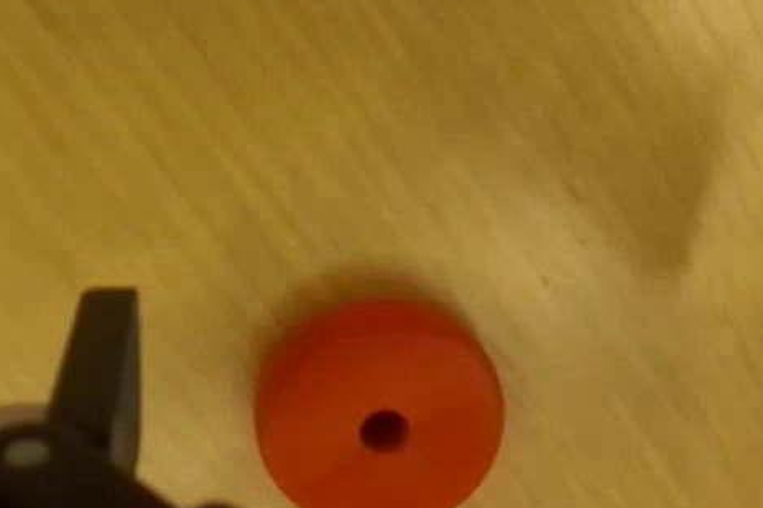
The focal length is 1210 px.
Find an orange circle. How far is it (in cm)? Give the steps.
Position in the image: (375, 390)
Edge pixels: (255, 416), (502, 416)
Size in pixels = 502 − 255 = 247 px
Actual size ≈ 3.6 cm
Depth = focal length × actual size ÷ size in pixels = 1210 × 3.6 ÷ 247 = 17.6 cm
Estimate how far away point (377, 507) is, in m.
0.181
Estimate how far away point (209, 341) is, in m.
0.181
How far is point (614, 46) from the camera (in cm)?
16.9
